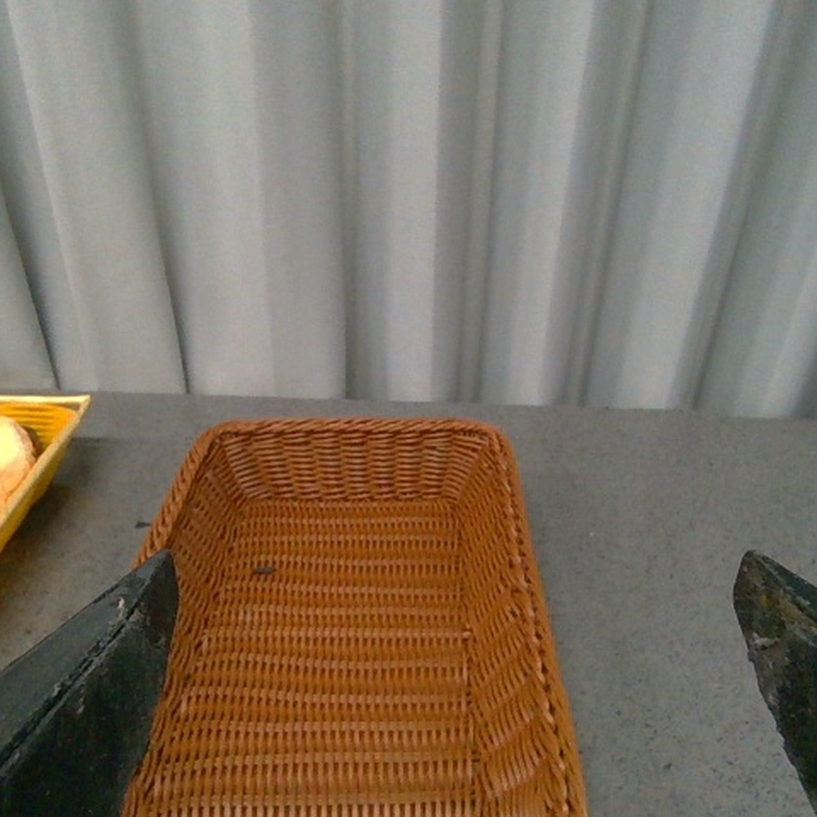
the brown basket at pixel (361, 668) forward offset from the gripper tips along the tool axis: 0.20 meters.
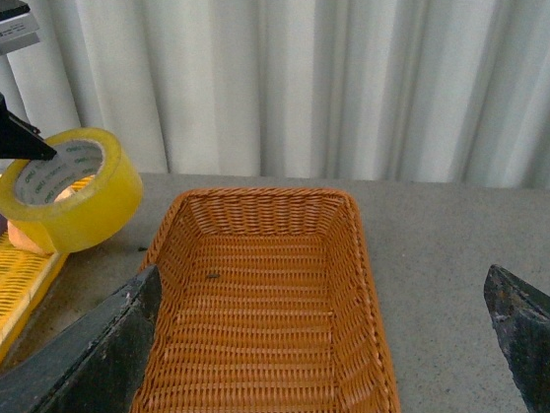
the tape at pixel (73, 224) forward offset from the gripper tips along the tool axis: 0.19 meters.
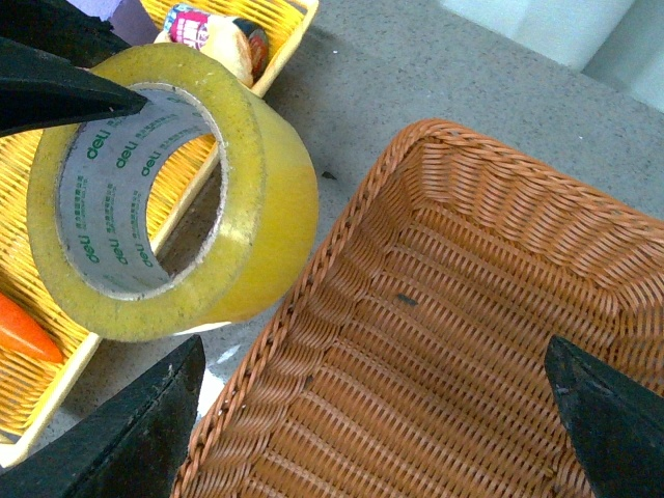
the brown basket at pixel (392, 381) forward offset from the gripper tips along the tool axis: 0.13 meters.
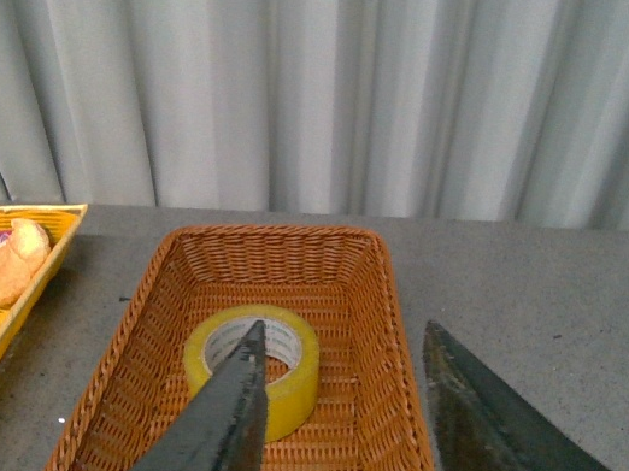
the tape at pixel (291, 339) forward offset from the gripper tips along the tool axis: 0.23 meters.
